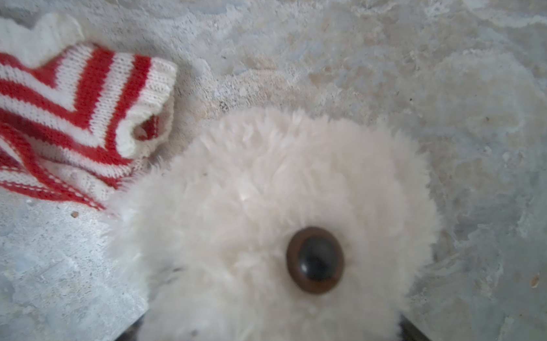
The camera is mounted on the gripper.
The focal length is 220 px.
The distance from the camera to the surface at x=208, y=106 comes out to 14.1 centimetres.
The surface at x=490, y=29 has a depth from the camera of 17.1 centimetres.
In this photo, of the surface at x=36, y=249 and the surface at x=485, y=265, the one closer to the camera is the surface at x=36, y=249.
